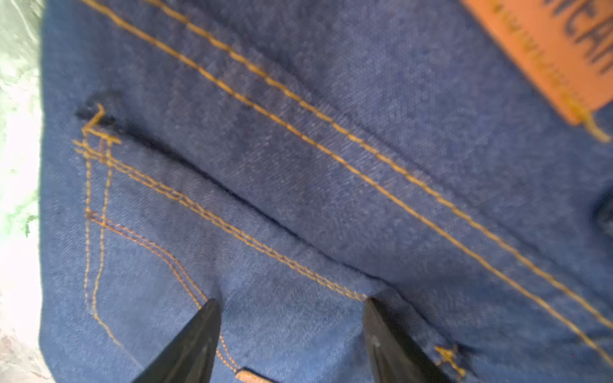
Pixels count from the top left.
Input: What's the fingertip-to-target distance if the target is the back pocket near (159, 259)? Tell me briefly.
Output: From the fingertips, the distance to the back pocket near (159, 259) comes to 6.7 centimetres.
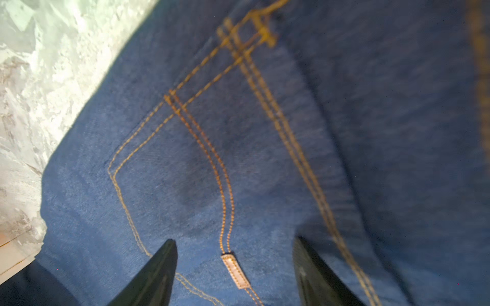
Input: What's the fingertip-to-target distance if the target is the pocket near (172, 172)? Tell me briefly.
Output: From the fingertips, the distance to the pocket near (172, 172) comes to 5.4 centimetres.
